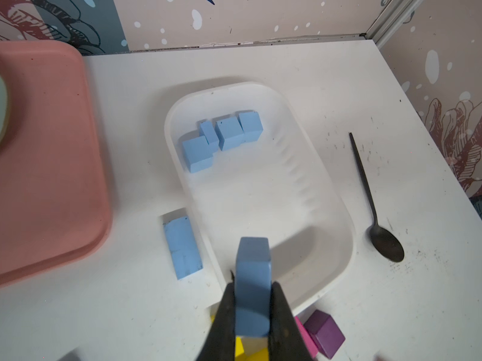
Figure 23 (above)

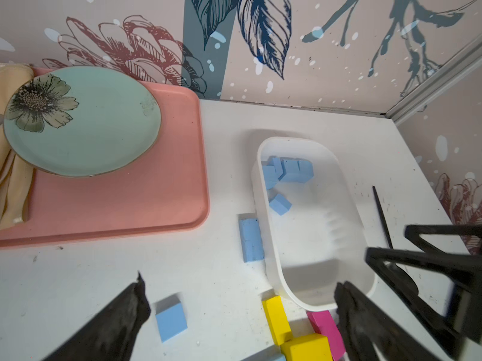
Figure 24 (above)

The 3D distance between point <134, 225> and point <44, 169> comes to 12.7 cm.
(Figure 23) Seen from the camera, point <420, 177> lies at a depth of 36.8 cm.
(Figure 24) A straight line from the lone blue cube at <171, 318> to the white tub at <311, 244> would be 24.1 cm long.
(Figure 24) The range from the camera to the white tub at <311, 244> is 35.8 cm.
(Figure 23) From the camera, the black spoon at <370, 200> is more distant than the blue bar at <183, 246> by 8.5 cm.
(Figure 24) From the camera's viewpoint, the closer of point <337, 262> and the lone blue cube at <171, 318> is the lone blue cube at <171, 318>.
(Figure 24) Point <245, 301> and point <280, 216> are 13.9 cm apart.
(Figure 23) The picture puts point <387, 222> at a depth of 32.1 cm.
